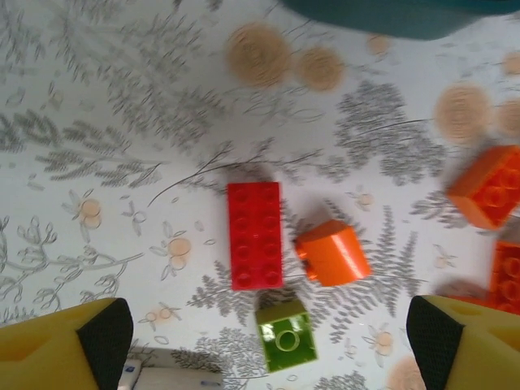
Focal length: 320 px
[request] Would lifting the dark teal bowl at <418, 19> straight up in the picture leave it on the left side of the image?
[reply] No.
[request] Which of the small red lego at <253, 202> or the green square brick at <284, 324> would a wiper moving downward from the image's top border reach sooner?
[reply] The small red lego.
